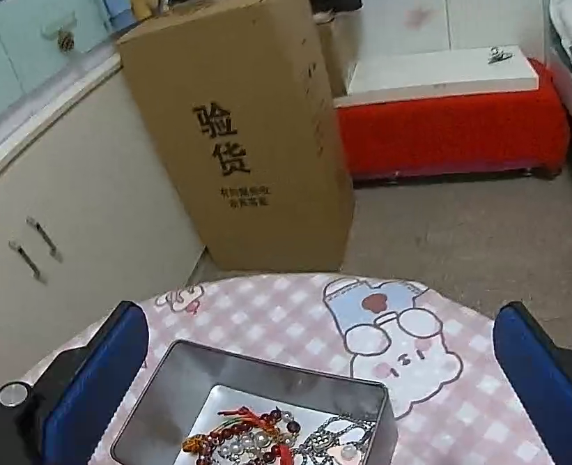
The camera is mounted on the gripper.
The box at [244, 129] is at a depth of 105.2 cm.
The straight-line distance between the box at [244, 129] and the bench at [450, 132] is 66.6 cm.
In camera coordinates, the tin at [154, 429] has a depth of 25.1 cm.
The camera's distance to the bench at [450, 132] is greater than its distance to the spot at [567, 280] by 25.8 cm.
